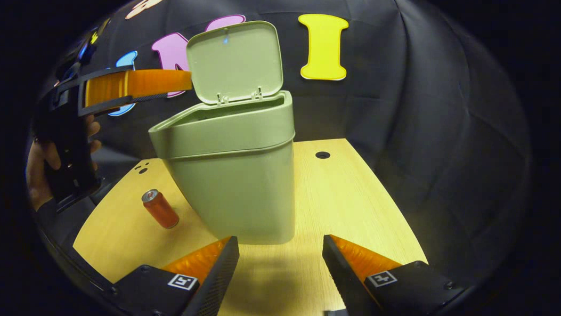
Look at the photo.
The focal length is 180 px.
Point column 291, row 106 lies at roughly 19 cm from the camera.
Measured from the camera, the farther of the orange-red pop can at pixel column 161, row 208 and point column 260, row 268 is the orange-red pop can at pixel column 161, row 208.
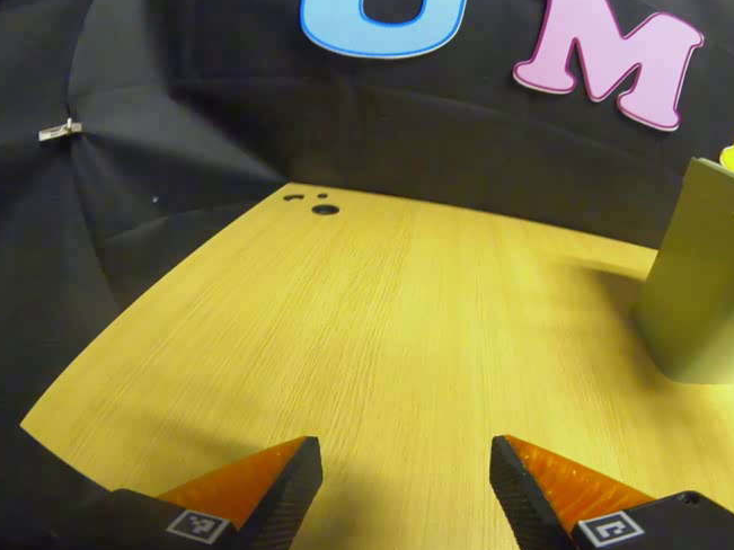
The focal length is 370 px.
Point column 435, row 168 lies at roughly 67 cm from the camera.
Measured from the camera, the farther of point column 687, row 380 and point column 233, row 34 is point column 233, row 34.
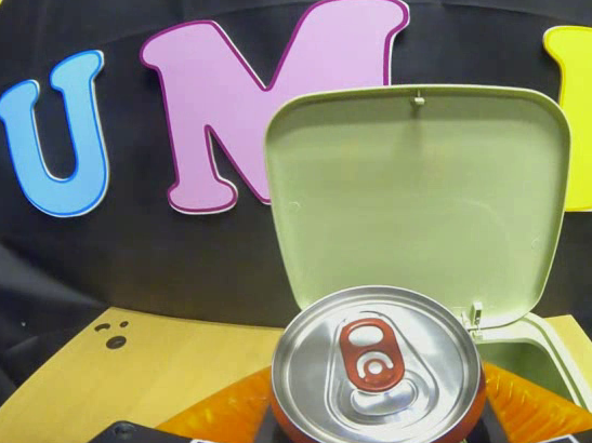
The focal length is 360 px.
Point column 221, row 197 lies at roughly 49 cm from the camera.
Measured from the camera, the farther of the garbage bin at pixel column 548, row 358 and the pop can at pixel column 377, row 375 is the garbage bin.
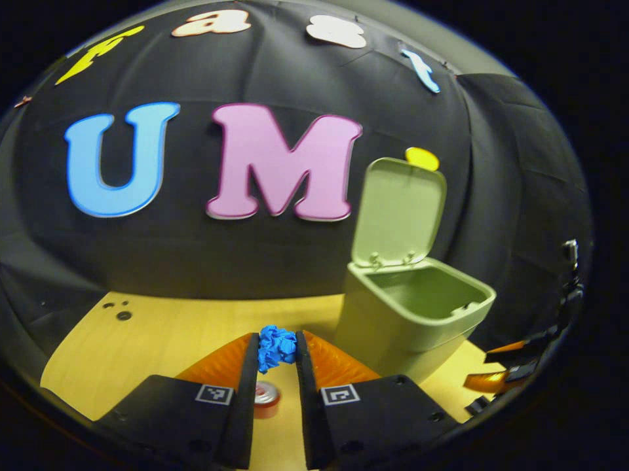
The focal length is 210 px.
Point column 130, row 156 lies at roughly 31 cm from the camera.
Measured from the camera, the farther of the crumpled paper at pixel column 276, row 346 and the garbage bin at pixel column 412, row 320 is the garbage bin.
